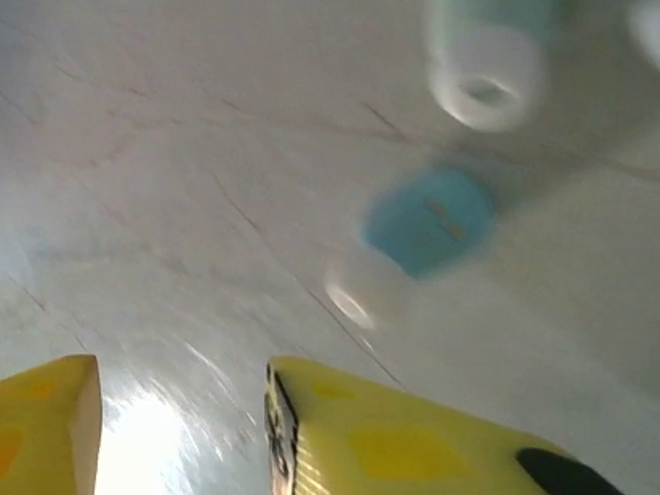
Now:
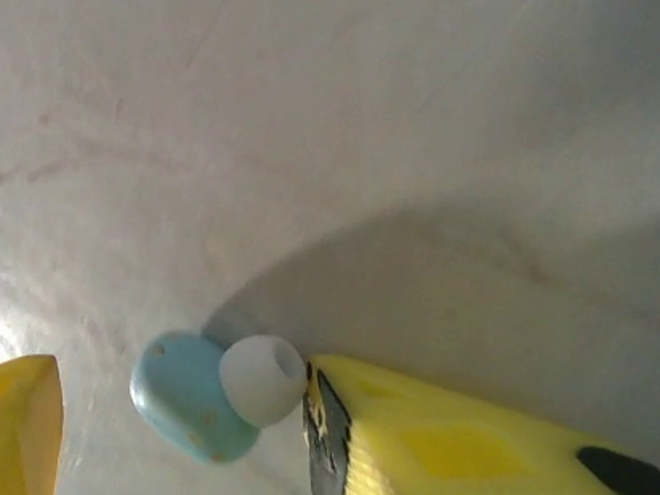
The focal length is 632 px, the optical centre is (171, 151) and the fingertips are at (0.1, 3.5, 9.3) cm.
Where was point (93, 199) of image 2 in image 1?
[145, 161]
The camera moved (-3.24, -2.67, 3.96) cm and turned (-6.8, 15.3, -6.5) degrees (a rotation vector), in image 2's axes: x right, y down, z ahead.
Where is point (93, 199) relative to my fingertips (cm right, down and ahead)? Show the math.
Same point in image 1: (145, 161)
Lens distortion: small
Without the rotation = (145, 161) rotated by (6.8, -15.3, 6.5) degrees = (-27, 71)
Parallax in y = 71 − 199 = -128 px
Pixels from centre = 71 − 151 = -80 px
Depth = (focal length × move down − pixels from centre × move ahead) ÷ parallax = (632 × (-2.67) − (-80) × 3.96) ÷ (-128) = (-1687.44 − (-316.8)) ÷ (-128) = -1370.64 ÷ (-128) = 10.7 cm
Right of the camera = (x − centre x) × depth ÷ focal length = (93 − 171) × 10.7 ÷ 632 = -1.3 cm
Down from the camera = (y − centre y) × depth ÷ focal length = (199 − 151) × 10.7 ÷ 632 = 0.8 cm
From the fingertips = (right, down, depth) − fingertips = (-1.3, 0.8, 10.7) − (0.1, 3.5, 9.3) = (-1.4, -2.7, 1.4) cm
Between the fingers? no
